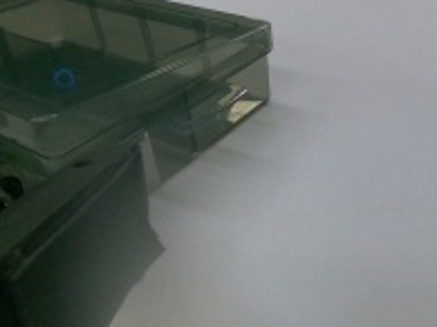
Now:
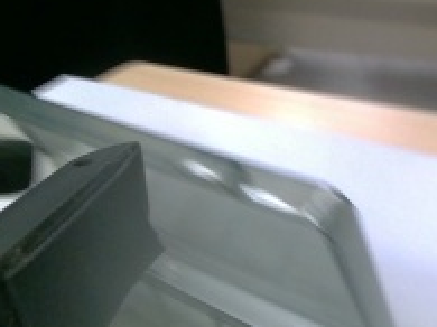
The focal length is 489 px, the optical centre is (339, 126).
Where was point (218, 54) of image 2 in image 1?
out of view
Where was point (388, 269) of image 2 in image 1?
[294, 29]
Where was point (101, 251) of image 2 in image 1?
on the gripper
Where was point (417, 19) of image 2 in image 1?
out of view
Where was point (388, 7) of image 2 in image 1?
out of view
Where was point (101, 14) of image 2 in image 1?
out of view
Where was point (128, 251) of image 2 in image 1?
on the gripper
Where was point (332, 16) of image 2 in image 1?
out of view
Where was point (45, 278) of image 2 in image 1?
on the gripper
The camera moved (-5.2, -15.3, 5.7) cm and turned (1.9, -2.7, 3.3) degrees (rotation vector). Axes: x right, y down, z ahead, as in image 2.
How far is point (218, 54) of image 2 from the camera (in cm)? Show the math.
In image 1: out of view, so can't triangulate
Depth ≈ 145.5 cm
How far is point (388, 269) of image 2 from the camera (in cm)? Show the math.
In image 1: (294, 29)
Lens distortion: small
Corrected for the turn = (294, 29) rotated by (-1.9, 2.7, -3.3) degrees = (312, 48)
Disparity in y = 48 - 269 = -221 px
Pixels from centre = 48 - 126 = -78 px
Depth = (focal length · move down - pixels from centre · move ahead) / disparity = (489 · (-15.3) - (-78) · 5.7) / (-221) = (-7481.7 - (-444.6)) / (-221) = -7037.1 / (-221) = 31.8 cm
